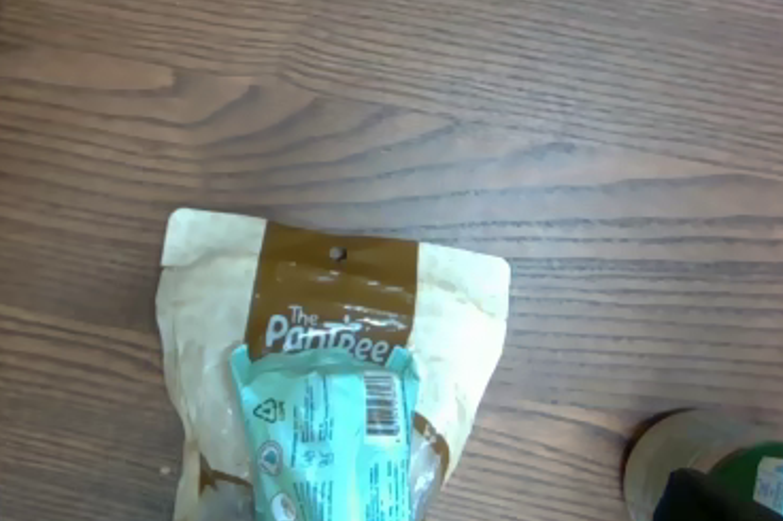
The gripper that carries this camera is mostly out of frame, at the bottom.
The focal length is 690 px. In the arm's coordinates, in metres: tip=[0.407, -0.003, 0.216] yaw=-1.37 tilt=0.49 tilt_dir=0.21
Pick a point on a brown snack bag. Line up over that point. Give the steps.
Brown snack bag: at (277, 288)
Going straight down, the gripper lands at: (315, 359)
Gap right in the picture: about -0.017 m
Gap up in the picture: about 0.028 m
Picture right, in the arm's axes = (cos(yaw), sin(yaw)) = (cos(-1.37), sin(-1.37)) = (0.199, -0.980)
Picture up, in the arm's axes = (-sin(yaw), cos(yaw)) = (0.980, 0.199)
Move = gap right * picture right + gap up * picture up = -0.017 * (0.199, -0.980) + 0.028 * (0.980, 0.199) = (0.024, 0.022) m
New position = tip + move = (0.407, -0.003) + (0.024, 0.022) = (0.431, 0.019) m
Distance to move = sqrt(0.024^2 + 0.022^2) = 0.033 m
Lined up before the move (within 0.02 m)? 0.033 >= 0.02, so no
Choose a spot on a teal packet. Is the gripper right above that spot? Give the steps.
Teal packet: at (328, 405)
Going straight down, the gripper lands at: (315, 359)
Gap right in the picture: about 0.005 m
Gap up in the picture: about -0.016 m
Picture right, in the arm's axes = (cos(yaw), sin(yaw)) = (cos(-1.37), sin(-1.37)) = (0.199, -0.980)
Picture up, in the arm's axes = (-sin(yaw), cos(yaw)) = (0.980, 0.199)
Move = gap right * picture right + gap up * picture up = 0.005 * (0.199, -0.980) + (-0.016) * (0.980, 0.199) = (-0.015, -0.008) m
New position = tip + move = (0.407, -0.003) + (-0.015, -0.008) = (0.392, -0.011) m
Distance to move = sqrt((-0.015)^2 + (-0.008)^2) = 0.017 m
Lined up (within 0.02 m)? 0.017 < 0.02, so yes
